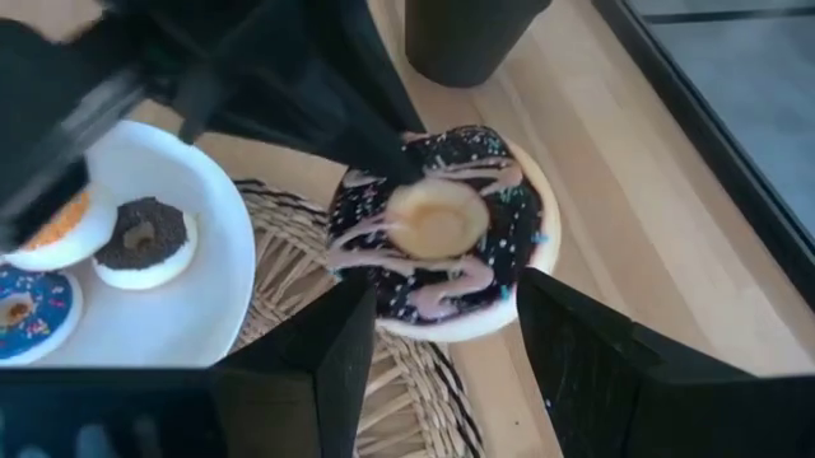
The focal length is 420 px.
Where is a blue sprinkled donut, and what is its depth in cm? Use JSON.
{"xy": [41, 294], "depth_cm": 19.0}
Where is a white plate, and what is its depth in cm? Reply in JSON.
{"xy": [168, 326], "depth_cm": 21.2}
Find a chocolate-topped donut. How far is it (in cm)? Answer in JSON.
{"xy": [465, 157], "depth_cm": 14.4}
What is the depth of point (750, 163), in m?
0.346
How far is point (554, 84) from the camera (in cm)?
37.3
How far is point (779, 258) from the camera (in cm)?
31.9
